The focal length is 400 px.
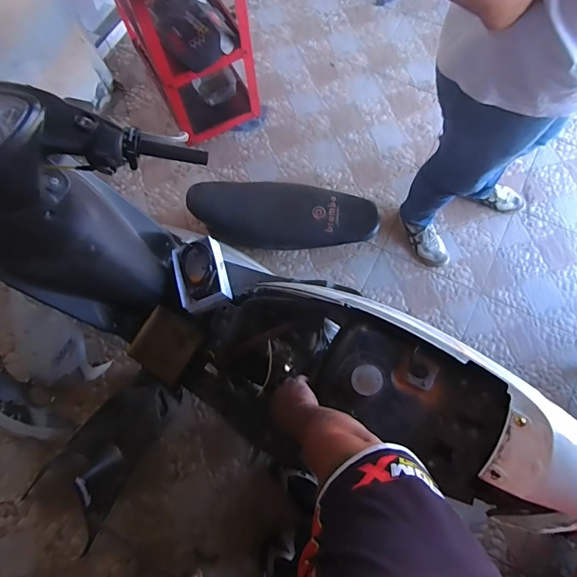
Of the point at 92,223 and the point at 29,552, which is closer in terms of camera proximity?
the point at 92,223

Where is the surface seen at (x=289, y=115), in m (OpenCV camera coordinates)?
(0.002, -0.807, 1.861)

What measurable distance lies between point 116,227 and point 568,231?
175.5 cm

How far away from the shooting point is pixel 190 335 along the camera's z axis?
1.244 meters

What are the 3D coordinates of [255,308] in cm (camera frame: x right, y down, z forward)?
(-8.5, 5.2, 102.7)

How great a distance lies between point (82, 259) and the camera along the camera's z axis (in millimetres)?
1015

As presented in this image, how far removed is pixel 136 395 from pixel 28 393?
0.395 metres

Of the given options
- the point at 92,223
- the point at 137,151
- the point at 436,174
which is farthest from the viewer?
the point at 436,174

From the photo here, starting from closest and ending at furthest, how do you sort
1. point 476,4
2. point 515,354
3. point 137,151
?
point 476,4, point 137,151, point 515,354

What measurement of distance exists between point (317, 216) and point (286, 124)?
62.1 centimetres

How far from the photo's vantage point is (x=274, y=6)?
2.085 metres

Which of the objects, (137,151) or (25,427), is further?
(25,427)

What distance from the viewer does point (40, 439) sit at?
139.2cm

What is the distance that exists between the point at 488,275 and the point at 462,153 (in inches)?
30.26

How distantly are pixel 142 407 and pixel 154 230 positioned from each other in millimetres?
630

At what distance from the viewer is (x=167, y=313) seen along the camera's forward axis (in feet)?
4.187

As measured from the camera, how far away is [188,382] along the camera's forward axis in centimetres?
120.1

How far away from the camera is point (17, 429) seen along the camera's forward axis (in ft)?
4.537

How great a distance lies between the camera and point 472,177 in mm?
1058

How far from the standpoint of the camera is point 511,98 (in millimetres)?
741

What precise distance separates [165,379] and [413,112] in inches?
62.38

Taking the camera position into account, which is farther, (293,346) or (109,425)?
(109,425)

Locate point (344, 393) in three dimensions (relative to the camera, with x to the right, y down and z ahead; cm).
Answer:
(10.3, 19.4, 73.4)
